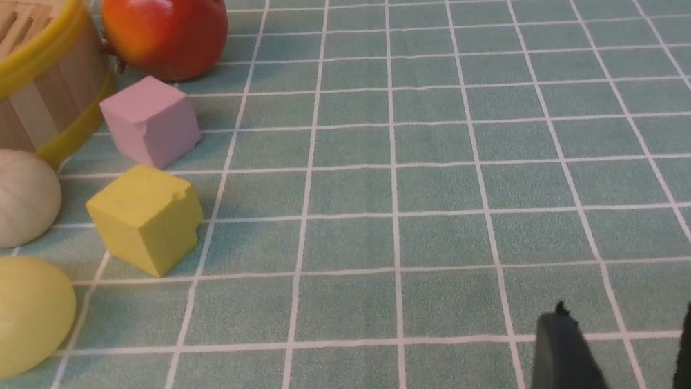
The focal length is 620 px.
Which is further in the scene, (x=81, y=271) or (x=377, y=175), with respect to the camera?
(x=377, y=175)

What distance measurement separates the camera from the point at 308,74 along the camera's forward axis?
427 mm

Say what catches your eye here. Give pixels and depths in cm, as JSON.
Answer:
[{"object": "off-white bun", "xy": [2, 199], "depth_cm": 30.6}]

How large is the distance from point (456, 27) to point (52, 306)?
1.078ft

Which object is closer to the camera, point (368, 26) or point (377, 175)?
point (377, 175)

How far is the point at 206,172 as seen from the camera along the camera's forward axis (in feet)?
1.174

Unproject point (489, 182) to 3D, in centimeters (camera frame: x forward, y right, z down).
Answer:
(33.3, 7.7, -0.7)

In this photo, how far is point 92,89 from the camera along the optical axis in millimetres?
390

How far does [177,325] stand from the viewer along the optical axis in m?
0.279

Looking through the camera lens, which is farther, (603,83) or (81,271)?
(603,83)

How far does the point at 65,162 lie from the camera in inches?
14.73

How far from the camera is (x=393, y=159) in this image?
0.353 m

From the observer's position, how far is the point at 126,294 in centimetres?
29.5

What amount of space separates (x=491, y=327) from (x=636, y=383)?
60mm

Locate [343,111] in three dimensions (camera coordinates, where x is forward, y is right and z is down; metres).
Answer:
(0.392, -0.001, -0.052)

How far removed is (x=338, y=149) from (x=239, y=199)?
6.5 cm

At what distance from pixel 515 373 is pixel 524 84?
21.4 centimetres

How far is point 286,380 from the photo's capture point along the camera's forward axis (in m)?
0.254
